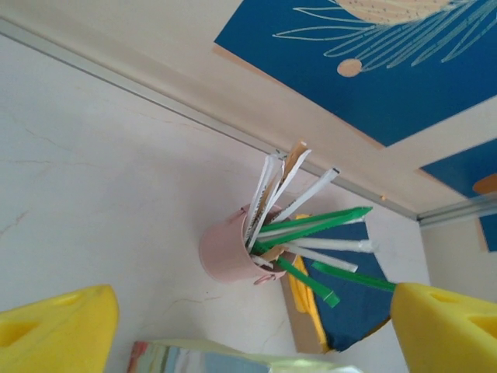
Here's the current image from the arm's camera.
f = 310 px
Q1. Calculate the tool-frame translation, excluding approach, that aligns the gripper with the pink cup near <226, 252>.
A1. The sideways and vertical offset from the gripper's axis to the pink cup near <226, 252> is 33 mm left and 178 mm down.

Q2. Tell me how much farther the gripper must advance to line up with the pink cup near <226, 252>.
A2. 252 mm more.

